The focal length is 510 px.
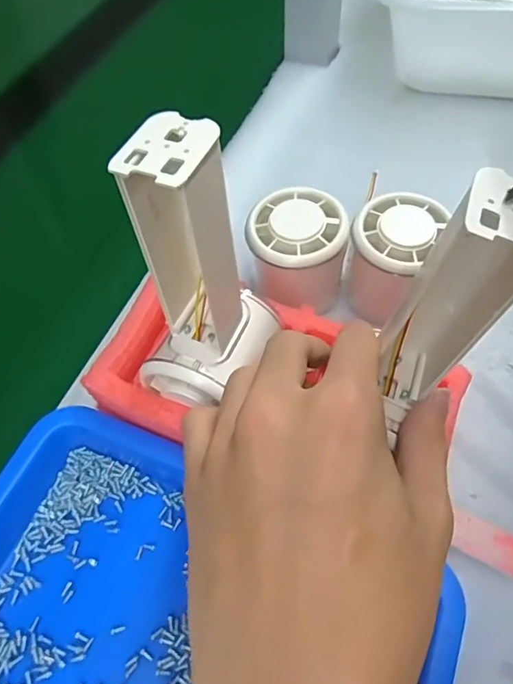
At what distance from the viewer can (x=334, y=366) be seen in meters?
0.171

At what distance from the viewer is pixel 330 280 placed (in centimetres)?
33.2

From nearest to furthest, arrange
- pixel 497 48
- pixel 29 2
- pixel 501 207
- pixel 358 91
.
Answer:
pixel 501 207, pixel 497 48, pixel 358 91, pixel 29 2

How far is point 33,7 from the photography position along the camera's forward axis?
653 mm

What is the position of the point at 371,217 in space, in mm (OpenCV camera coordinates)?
(67, -71, 290)

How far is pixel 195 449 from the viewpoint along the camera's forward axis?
0.196 metres

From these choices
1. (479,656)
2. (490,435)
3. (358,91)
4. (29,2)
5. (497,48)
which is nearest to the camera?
(479,656)

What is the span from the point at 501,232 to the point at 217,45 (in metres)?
0.568

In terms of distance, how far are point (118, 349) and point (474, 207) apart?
185 mm

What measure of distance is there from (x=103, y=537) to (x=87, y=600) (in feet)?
0.094

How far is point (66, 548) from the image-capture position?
252mm

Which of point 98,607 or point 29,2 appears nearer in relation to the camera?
point 98,607

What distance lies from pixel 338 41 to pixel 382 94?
79 mm

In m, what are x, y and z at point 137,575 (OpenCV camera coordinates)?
(-0.057, 0.112, 0.244)

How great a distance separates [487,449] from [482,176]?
0.178 meters

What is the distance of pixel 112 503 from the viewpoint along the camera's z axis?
0.262 meters

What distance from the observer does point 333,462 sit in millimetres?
144

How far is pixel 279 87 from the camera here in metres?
0.435

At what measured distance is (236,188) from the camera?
394 mm

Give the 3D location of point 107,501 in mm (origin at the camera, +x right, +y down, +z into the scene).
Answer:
(-77, 82, 263)

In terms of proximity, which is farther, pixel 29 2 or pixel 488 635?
pixel 29 2

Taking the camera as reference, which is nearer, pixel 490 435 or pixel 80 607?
pixel 80 607

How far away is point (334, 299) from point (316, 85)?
0.220 meters
